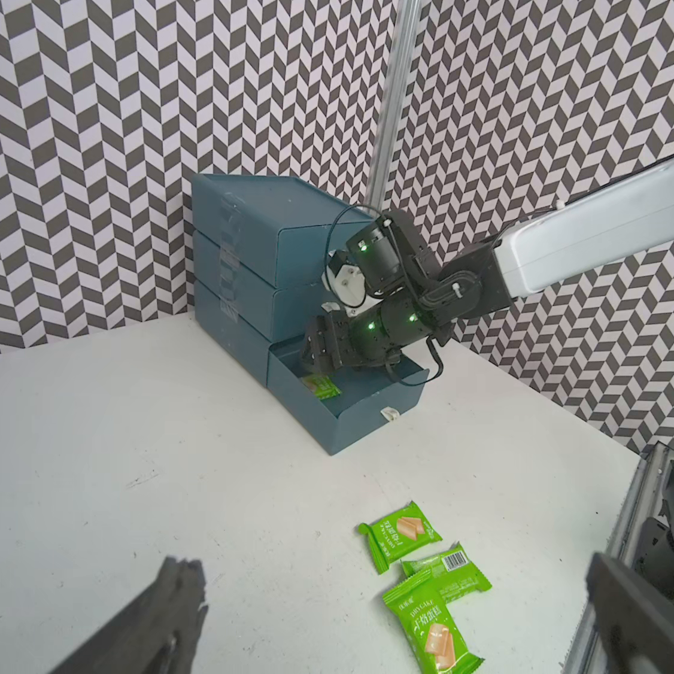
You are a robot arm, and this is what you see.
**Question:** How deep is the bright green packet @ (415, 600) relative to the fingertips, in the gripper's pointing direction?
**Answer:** 168mm.

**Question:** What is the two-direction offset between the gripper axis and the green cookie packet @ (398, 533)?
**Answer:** Right 28mm / down 282mm.

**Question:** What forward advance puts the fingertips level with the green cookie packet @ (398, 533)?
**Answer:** 237mm.

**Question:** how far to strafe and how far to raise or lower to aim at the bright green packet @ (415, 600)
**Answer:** Right 38mm / down 282mm.

